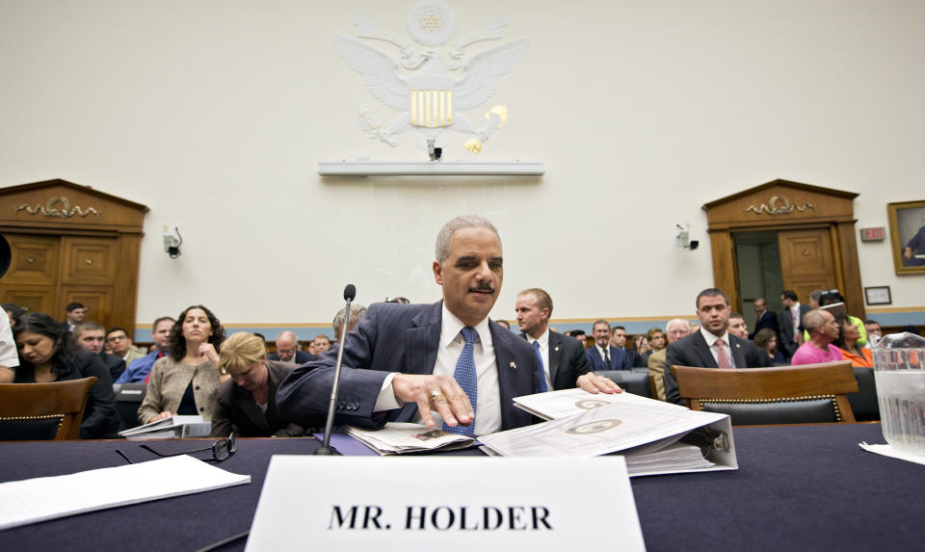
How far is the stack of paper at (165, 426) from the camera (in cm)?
169.4
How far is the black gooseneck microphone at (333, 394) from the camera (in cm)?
92.9
